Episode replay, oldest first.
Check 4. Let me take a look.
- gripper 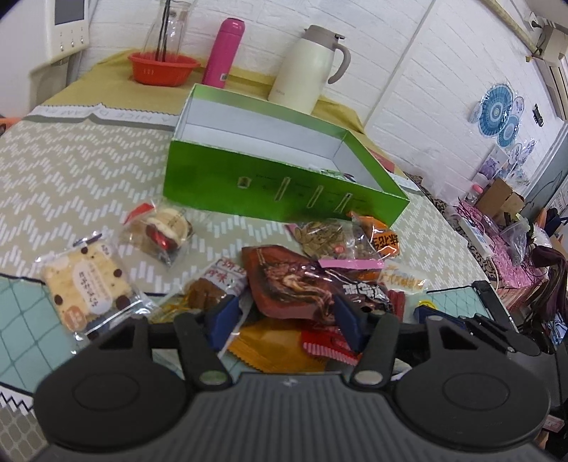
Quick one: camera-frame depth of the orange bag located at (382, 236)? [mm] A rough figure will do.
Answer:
Around 280 mm.
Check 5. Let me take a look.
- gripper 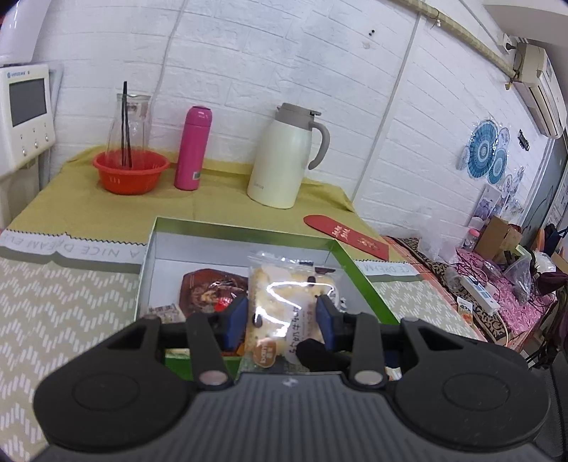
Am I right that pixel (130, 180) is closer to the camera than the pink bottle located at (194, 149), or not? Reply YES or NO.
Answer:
YES
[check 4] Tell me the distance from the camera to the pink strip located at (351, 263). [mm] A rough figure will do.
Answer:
About 234 mm.
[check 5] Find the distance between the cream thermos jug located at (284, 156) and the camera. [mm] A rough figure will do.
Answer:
About 615 mm.
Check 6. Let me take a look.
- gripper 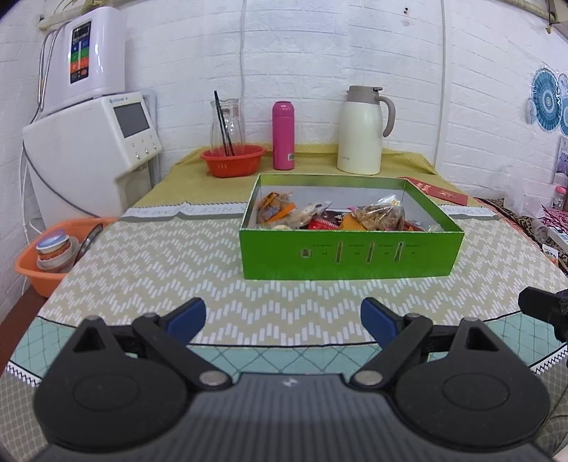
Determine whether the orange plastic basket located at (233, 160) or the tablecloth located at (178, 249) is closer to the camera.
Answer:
Going with the tablecloth.
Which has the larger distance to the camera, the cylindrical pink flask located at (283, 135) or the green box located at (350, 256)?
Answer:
The cylindrical pink flask is further.
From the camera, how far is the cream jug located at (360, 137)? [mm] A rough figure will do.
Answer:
Its depth is about 686 mm.
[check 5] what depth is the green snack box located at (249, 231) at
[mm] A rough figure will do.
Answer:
The camera is 370 mm from the green snack box located at (249, 231).
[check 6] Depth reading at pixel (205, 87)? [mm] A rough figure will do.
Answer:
Around 694 mm.
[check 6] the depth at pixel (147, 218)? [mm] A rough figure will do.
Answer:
463 mm from the camera.
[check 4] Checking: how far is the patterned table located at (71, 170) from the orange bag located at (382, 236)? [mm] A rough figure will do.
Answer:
My estimate is 353 mm.
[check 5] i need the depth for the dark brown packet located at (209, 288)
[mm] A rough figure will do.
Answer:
308 mm, roughly.
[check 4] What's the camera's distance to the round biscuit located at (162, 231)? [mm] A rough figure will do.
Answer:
Close to 178 mm.
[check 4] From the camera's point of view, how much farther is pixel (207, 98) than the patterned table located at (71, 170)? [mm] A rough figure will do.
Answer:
145 mm farther.
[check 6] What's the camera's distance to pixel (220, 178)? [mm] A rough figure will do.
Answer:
It's roughly 680 mm from the lens.
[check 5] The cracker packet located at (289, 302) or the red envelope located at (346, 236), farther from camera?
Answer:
It would be the red envelope.
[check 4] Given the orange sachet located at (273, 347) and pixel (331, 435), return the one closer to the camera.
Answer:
It's pixel (331, 435).
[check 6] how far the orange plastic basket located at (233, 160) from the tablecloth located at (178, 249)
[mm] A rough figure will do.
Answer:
Somewhere around 340 mm.
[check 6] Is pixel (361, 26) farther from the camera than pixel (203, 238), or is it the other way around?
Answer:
The more distant is pixel (361, 26).
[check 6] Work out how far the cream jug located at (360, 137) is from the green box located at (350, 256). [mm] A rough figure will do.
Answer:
My estimate is 504 mm.
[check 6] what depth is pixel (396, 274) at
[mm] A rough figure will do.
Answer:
Around 315 mm.
